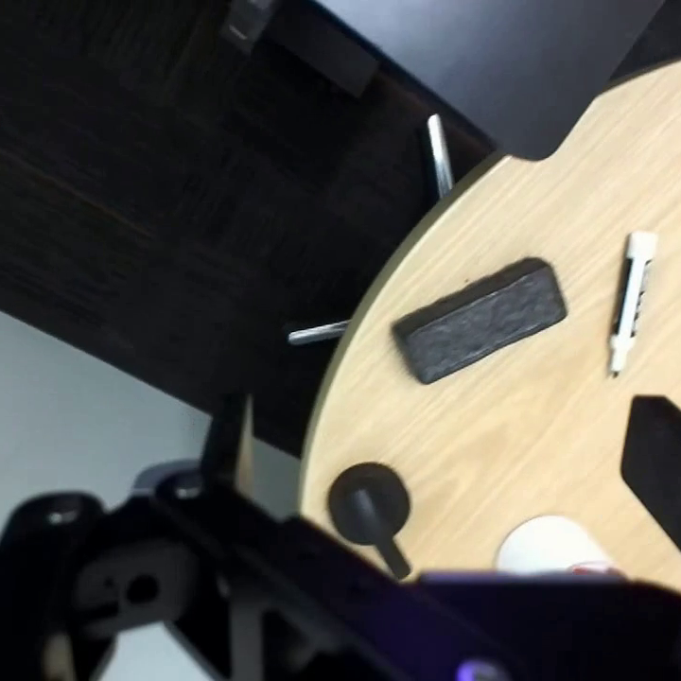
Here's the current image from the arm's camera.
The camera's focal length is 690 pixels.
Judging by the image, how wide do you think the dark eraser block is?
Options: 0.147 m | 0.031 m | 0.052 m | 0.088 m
0.052 m
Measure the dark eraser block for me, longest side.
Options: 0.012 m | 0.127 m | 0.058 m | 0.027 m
0.127 m
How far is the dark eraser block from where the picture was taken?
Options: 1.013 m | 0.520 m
0.520 m
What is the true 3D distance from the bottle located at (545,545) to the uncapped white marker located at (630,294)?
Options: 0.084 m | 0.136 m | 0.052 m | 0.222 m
0.222 m
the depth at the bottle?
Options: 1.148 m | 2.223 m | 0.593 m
0.593 m
